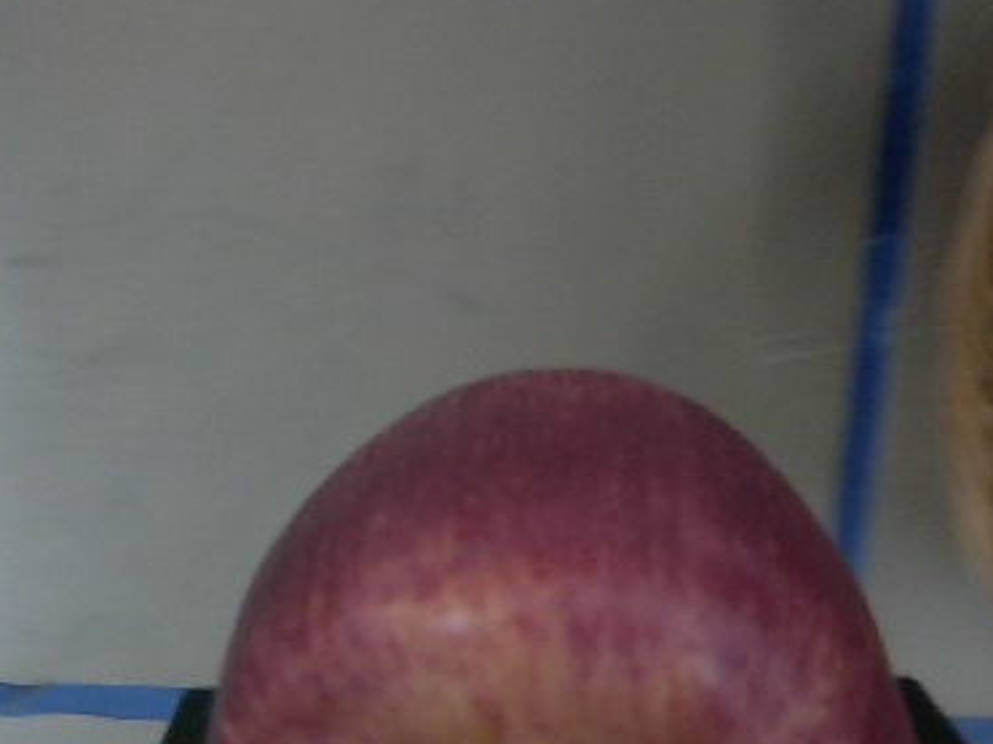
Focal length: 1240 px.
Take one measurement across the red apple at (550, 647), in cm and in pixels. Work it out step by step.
Physical size: about 6.8 cm
Opposite edges: (231, 647), (881, 647)
Size in pixels = 881 - 231 = 650 px
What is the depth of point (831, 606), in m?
0.127
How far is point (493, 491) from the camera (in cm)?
12.7
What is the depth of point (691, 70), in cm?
31.3
